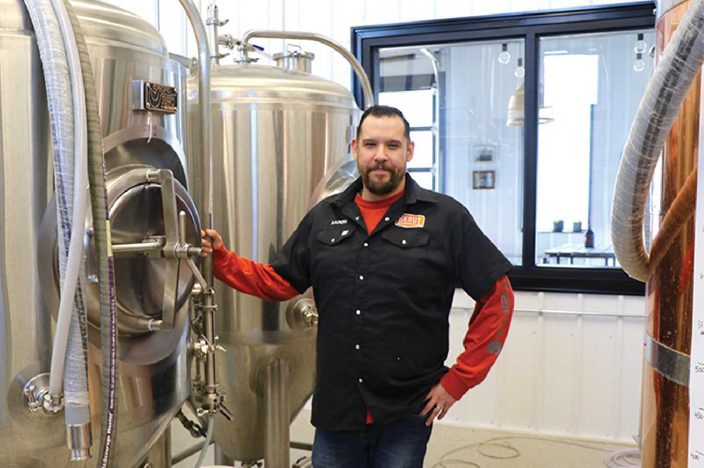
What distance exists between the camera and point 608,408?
362cm

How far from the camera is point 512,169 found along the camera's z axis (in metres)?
4.09

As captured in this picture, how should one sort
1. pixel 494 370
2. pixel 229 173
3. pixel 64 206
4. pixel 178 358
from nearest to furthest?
pixel 64 206 < pixel 178 358 < pixel 229 173 < pixel 494 370

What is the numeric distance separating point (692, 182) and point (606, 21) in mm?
2788

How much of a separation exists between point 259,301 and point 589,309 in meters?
2.05

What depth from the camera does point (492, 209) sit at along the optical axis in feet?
13.5

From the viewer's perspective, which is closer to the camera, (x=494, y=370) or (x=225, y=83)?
(x=225, y=83)

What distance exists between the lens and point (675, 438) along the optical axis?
116 centimetres

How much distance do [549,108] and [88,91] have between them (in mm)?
3207

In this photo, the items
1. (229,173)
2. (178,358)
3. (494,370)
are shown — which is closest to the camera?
(178,358)

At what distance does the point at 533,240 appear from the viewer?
380cm

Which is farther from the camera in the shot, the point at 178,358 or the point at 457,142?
the point at 457,142

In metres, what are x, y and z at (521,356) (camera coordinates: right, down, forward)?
(0.89, 0.65, 3.74)

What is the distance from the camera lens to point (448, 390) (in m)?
1.85

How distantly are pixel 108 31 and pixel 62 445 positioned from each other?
795 mm

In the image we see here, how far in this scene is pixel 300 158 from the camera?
227cm

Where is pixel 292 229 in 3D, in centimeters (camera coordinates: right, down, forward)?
(-19, -2, 227)

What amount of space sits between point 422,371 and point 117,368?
0.86 metres

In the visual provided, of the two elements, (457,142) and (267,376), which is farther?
(457,142)

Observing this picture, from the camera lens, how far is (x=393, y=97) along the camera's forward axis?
14.0 ft

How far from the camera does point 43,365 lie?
49.8 inches

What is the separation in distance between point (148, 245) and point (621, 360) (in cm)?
287

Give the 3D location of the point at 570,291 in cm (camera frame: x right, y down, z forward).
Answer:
(113, 30, 366)
